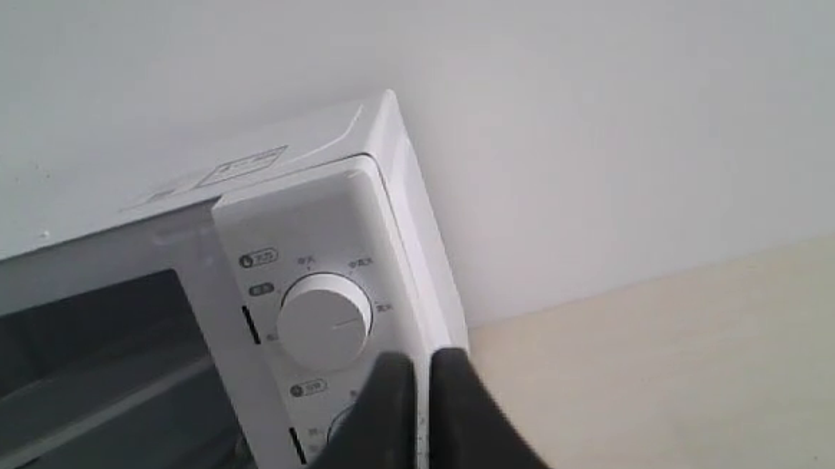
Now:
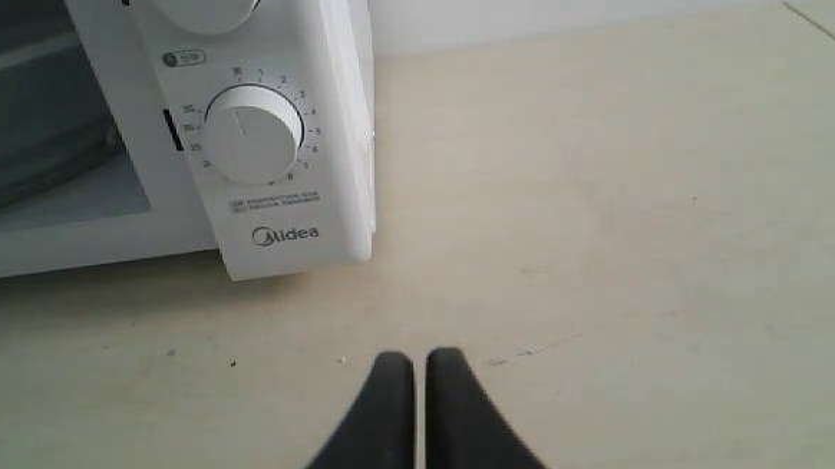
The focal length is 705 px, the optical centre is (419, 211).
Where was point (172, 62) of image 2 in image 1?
[299, 392]
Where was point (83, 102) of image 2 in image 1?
[216, 415]
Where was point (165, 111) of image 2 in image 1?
[291, 429]
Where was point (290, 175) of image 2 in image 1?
out of view
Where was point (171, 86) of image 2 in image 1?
[297, 412]
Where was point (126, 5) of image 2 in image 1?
[258, 344]
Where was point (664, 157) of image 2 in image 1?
[772, 408]
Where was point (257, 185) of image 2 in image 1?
out of view
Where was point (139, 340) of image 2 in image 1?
out of view
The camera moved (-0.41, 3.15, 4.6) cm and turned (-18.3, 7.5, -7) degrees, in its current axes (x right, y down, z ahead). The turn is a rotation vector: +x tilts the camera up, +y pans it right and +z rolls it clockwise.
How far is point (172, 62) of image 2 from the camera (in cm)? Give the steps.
Match in image 1: (299, 392)
Lens distortion: small
Without the rotation = (299, 392) rotated by (18.3, -7.5, 7) degrees = (198, 144)
Shift in y = 144 - 62 = 82 px
Pixels from centre = 144 - 211 = -67 px
Depth = (focal length * move down - pixels from centre * move ahead) / shift = (705 * 3.15 - (-67) * 4.6) / 82 = (2220.75 - (-308.2)) / 82 = 2528.95 / 82 = 30.8 cm
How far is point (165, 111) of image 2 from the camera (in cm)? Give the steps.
Match in image 1: (291, 429)
Lens distortion: small
Without the rotation = (291, 429) rotated by (18.3, -7.5, 7) degrees = (188, 178)
Shift in y = 178 - 111 = 67 px
Pixels from centre = 178 - 211 = -33 px
Depth = (focal length * move down - pixels from centre * move ahead) / shift = (705 * 3.15 - (-33) * 4.6) / 67 = (2220.75 - (-151.8)) / 67 = 2372.55 / 67 = 35.4 cm
